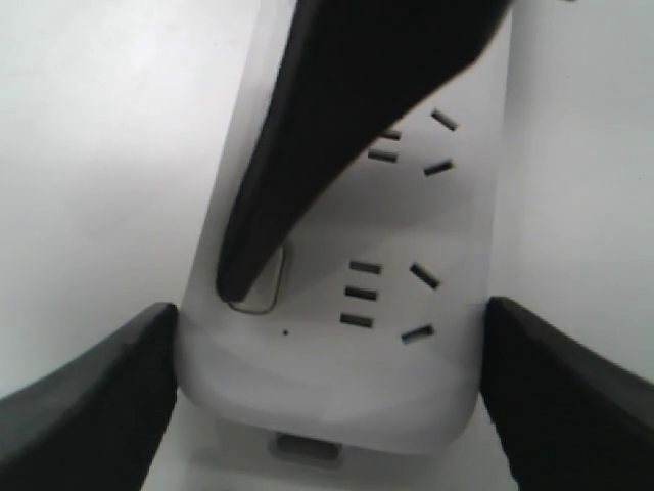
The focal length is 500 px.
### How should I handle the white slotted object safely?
keep it dry

### How far does the spot at pixel column 61, row 286 lie from the point of view of this shot?
About 14.4 centimeters

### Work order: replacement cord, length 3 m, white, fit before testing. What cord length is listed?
3 m

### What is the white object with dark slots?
a power strip

### Guess how far the end switch at column 271, row 295 is from the lens.
About 11.3 centimeters

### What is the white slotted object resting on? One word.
table

### Compare the depth of the spot at pixel column 51, row 62 and the power strip at column 409, row 380; which is closer to the camera?
The power strip at column 409, row 380

